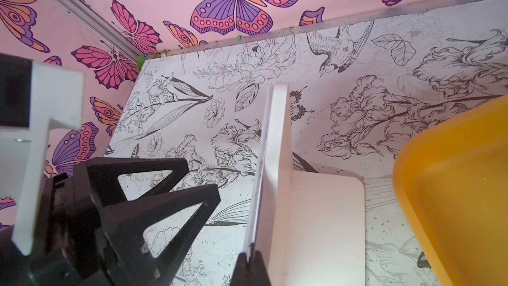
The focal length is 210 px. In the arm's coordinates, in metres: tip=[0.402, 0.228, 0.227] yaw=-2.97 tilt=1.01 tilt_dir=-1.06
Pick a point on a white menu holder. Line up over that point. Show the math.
White menu holder: pixel (304, 231)
Where the gripper would land: (328, 260)
Gap right in the picture ≈ -0.026 m
Gap up in the picture ≈ 0.033 m
Picture right, in the arm's axes = (cos(yaw), sin(yaw)) = (cos(-2.97), sin(-2.97)) = (-0.985, -0.171)
Picture up, in the arm's axes = (-sin(yaw), cos(yaw)) = (0.171, -0.985)
Move = gap right · picture right + gap up · picture up = -0.026 · (-0.985, -0.171) + 0.033 · (0.171, -0.985) = (0.031, -0.028) m
Goal = tip + move = (0.402, 0.228) + (0.031, -0.028) = (0.433, 0.200) m
Distance to move = √(0.031² + (-0.028)²) = 0.042 m
Lined up already (within 0.02 m)? 0.042 ≥ 0.02, so no
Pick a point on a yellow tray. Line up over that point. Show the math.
Yellow tray: pixel (474, 170)
Where the gripper would land: (328, 260)
Gap right in the picture ≈ 0.162 m
Gap up in the picture ≈ 0.081 m
Picture right, in the arm's axes = (cos(yaw), sin(yaw)) = (cos(-2.97), sin(-2.97)) = (-0.985, -0.171)
Picture up, in the arm's axes = (-sin(yaw), cos(yaw)) = (0.171, -0.985)
Move = gap right · picture right + gap up · picture up = 0.162 · (-0.985, -0.171) + 0.081 · (0.171, -0.985) = (-0.146, -0.107) m
Goal = tip + move = (0.402, 0.228) + (-0.146, -0.107) = (0.256, 0.121) m
Distance to move = √((-0.146)² + (-0.107)²) = 0.181 m
Lined up already (within 0.02 m)? 0.181 ≥ 0.02, so no
